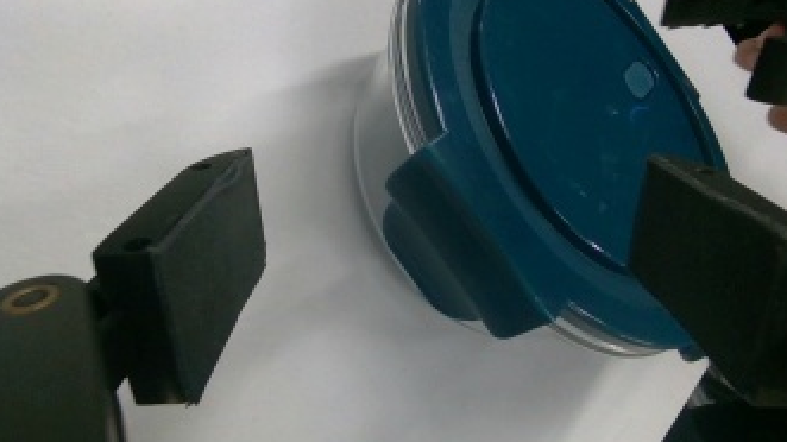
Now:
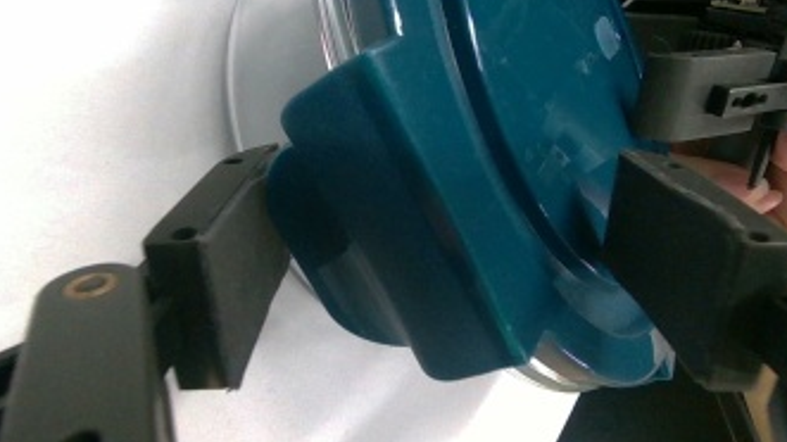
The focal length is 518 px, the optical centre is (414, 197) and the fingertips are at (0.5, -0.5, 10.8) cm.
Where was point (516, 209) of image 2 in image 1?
[544, 223]
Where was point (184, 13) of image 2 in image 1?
[320, 120]
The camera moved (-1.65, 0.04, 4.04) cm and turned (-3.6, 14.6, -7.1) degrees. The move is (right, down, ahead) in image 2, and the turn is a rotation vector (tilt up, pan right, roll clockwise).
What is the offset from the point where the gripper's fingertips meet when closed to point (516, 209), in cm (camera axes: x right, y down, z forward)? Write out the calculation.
Match in image 1: (544, 223)
Lens distortion: small
Corrected for the turn = (544, 223) rotated by (3.6, -14.6, 7.1) degrees = (407, 197)
Parallax in x = 407 − 516 = -109 px
Pixels from centre = 407 − 414 = -7 px
Depth = (focal length × move right − pixels from centre × move ahead) ÷ parallax = (518 × (-1.65) − (-7) × 4.04) ÷ (-109) = (-854.7 − (-28.28)) ÷ (-109) = -826.42 ÷ (-109) = 7.6 cm
Right of the camera = (x − centre x) × depth ÷ focal length = (516 − 414) × 7.6 ÷ 518 = 1.5 cm
Down from the camera = (y − centre y) × depth ÷ focal length = (209 − 197) × 7.6 ÷ 518 = 0.2 cm
From the fingertips = (right, down, depth) − fingertips = (1.5, 0.2, 7.6) − (0.5, -0.5, 10.8) = (1.0, 0.7, -3.2) cm
Between the fingers? maybe
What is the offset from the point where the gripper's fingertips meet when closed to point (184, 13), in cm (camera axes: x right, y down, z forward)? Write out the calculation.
Match in image 1: (320, 120)
Lens distortion: small
Corrected for the turn = (320, 120) rotated by (3.6, -14.6, 7.1) degrees = (186, 58)
Parallax in y = 58 − 13 = 45 px
Pixels from centre = 58 − 197 = -139 px
Depth = (focal length × move down − pixels from centre × move ahead) ÷ parallax = (518 × 0.04 − (-139) × 4.04) ÷ 45 = (20.72 − (-561.56)) ÷ 45 = 582.28 ÷ 45 = 12.9 cm
Right of the camera = (x − centre x) × depth ÷ focal length = (184 − 414) × 12.9 ÷ 518 = -5.7 cm
Down from the camera = (y − centre y) × depth ÷ focal length = (13 − 197) × 12.9 ÷ 518 = -4.6 cm
From the fingertips = (right, down, depth) − fingertips = (-5.7, -4.6, 12.9) − (0.5, -0.5, 10.8) = (-6.2, -4.1, 2.1) cm
Between the fingers? no
